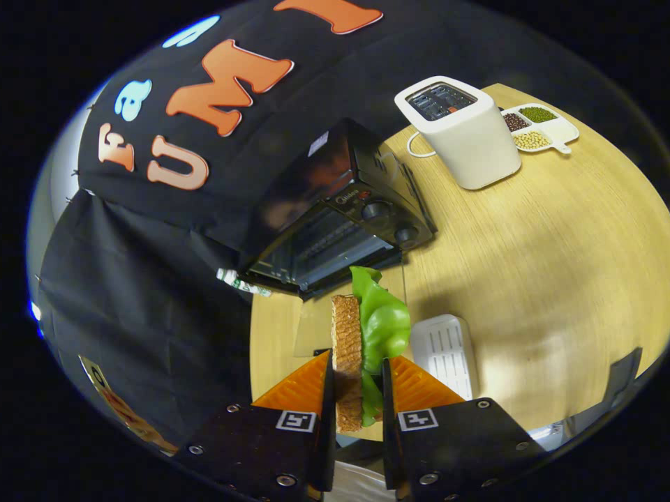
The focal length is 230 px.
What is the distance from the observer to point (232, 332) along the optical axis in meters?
0.968

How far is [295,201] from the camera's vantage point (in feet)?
1.043

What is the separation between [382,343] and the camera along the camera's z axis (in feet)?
0.391

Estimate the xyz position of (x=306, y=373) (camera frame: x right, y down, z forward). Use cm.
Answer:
(-1.7, 7.5, 10.6)

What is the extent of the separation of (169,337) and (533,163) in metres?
1.351

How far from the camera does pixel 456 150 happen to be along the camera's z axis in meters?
0.226

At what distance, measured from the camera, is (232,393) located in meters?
0.789

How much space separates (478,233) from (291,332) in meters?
0.486

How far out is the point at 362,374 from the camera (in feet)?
0.369

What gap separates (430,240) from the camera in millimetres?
355

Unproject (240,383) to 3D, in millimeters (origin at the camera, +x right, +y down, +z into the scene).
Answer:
(-469, 710, 842)

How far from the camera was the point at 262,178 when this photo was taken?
76.8 centimetres

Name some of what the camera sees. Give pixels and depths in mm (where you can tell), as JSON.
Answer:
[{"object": "black toaster oven", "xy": [342, 217]}, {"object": "wooden table", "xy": [565, 237]}, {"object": "sandwich", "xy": [362, 335], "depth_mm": 124}, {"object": "white pop-up toaster", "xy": [460, 132], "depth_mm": 201}, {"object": "white ribbed plate", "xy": [445, 352], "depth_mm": 217}]

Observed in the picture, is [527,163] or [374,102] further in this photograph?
[374,102]

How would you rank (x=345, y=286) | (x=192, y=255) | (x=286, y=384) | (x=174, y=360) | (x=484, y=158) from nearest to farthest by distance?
(x=286, y=384)
(x=484, y=158)
(x=345, y=286)
(x=174, y=360)
(x=192, y=255)

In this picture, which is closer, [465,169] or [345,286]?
[465,169]

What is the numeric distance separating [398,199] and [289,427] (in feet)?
0.884

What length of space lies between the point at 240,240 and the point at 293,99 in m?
0.881
